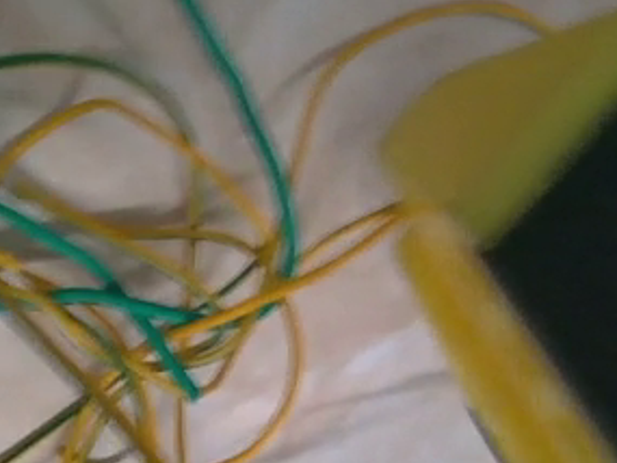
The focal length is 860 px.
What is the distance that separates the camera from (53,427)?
15.1 cm

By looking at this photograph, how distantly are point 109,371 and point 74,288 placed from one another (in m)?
0.019

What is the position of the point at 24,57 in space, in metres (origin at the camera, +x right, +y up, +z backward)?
(-0.046, 0.029, -0.136)

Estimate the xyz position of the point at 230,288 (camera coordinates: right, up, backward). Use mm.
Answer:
(-15, -11, -169)

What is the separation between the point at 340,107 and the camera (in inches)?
7.06

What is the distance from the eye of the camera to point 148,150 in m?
0.153

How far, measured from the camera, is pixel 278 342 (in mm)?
182

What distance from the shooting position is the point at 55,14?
13.8cm

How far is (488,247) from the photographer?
0.088 metres

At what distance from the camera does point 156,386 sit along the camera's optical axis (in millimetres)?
164

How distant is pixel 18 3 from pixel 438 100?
2.67 inches

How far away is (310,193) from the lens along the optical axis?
0.179m

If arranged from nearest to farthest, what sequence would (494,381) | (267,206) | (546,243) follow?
(546,243)
(494,381)
(267,206)

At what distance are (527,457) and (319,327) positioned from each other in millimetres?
62

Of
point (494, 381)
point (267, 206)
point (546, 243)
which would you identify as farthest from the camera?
point (267, 206)

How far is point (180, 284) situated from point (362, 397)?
60 mm

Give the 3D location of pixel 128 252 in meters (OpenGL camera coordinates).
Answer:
(-0.033, -0.004, -0.155)

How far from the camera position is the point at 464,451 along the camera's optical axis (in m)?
0.229

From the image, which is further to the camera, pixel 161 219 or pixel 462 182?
pixel 161 219

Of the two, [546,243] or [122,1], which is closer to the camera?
[546,243]

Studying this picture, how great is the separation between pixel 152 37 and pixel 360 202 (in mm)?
60

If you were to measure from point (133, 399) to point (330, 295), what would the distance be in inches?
1.98

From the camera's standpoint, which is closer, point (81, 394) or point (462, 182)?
point (462, 182)
